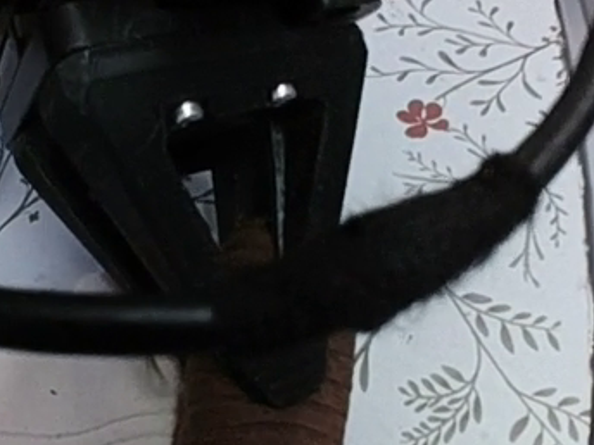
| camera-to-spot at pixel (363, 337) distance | 15.3 centimeters |
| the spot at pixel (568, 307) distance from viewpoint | 15.6 centimeters |
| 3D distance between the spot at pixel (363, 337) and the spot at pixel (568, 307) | 6.1 centimeters |
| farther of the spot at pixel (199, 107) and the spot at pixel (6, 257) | the spot at pixel (6, 257) |
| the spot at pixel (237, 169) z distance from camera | 14.1 centimeters |
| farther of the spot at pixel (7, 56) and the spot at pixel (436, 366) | the spot at pixel (436, 366) |
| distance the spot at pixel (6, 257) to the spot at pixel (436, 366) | 13.1 centimeters |
